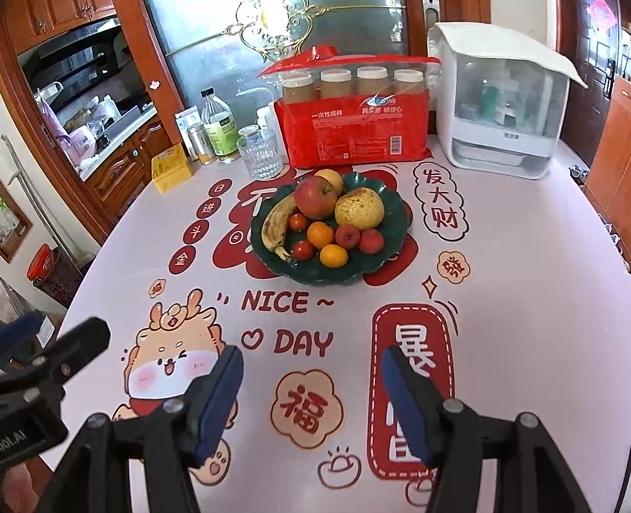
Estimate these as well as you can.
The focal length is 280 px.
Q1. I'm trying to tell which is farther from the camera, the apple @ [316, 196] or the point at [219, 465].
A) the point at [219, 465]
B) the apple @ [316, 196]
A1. B) the apple @ [316, 196]

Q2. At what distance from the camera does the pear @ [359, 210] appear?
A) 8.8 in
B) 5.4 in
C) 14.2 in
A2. C) 14.2 in

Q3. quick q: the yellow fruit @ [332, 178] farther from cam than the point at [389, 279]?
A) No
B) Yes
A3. B) Yes

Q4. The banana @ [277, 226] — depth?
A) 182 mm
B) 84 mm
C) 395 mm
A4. C) 395 mm

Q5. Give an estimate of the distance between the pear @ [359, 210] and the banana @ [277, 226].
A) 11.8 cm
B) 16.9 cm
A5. A) 11.8 cm

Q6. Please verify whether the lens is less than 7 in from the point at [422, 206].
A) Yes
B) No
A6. B) No

